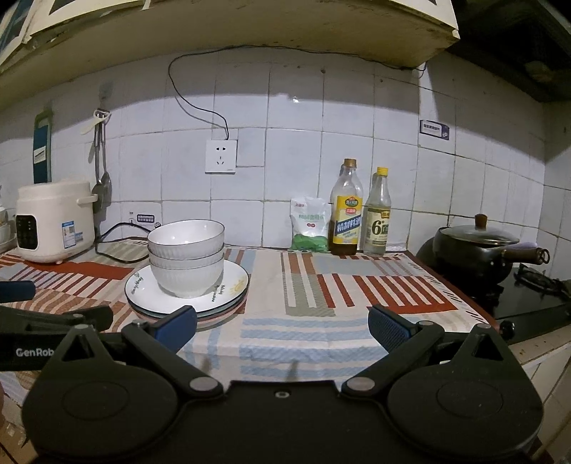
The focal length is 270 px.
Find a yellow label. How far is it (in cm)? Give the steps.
Position in the image: (348, 208)
Endpoints: (345, 243), (349, 196)
Size in the image = √((349 − 345)² + (243 − 196)²) = 47 px
Actual size ≈ 12.8 cm
Depth = focal length × actual size / size in the image = 270 × 12.8 / 47 = 73.5 cm
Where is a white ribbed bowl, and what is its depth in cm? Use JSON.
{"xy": [183, 282], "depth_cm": 35.7}
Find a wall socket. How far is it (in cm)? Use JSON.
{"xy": [221, 152], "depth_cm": 68.7}
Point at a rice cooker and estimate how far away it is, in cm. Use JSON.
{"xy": [54, 213], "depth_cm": 47.9}
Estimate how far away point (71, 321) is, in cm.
11.4
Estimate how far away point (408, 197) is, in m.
0.740
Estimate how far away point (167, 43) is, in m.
0.520
